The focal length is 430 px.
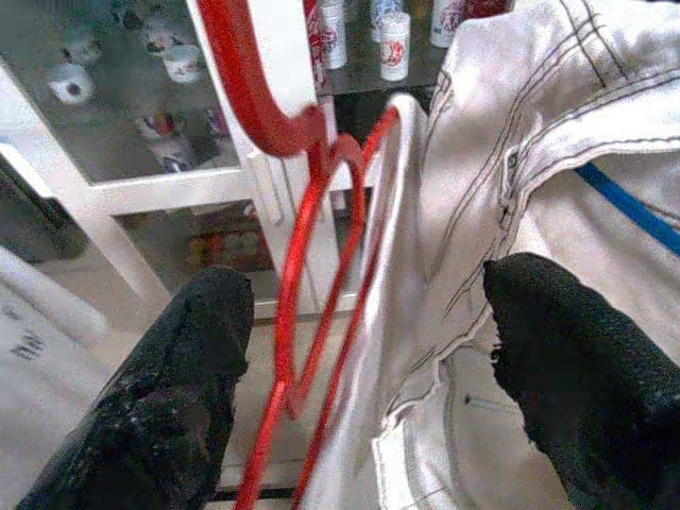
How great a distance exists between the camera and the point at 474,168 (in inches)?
8.83

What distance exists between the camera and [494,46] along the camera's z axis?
200mm

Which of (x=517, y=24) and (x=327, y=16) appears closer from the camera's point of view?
(x=517, y=24)

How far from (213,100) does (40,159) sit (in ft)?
0.896

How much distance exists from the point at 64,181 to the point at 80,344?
321mm

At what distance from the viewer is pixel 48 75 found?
620mm

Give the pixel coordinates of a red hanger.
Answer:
(319,211)

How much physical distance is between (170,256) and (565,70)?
34.68 inches

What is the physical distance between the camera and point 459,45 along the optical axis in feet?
0.693

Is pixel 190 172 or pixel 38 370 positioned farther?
pixel 190 172

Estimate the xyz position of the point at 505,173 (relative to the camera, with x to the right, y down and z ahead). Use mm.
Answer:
(69, -32, 180)

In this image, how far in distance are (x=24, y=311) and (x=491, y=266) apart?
1.445 feet

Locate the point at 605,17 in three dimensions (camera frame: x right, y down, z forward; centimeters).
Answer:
(9.7, -8.5, 15.7)

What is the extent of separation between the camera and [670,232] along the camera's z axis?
0.502 ft

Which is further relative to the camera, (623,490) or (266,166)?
(266,166)

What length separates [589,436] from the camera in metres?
0.066

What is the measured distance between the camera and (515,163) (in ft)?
0.567

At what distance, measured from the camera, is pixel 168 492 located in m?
0.061
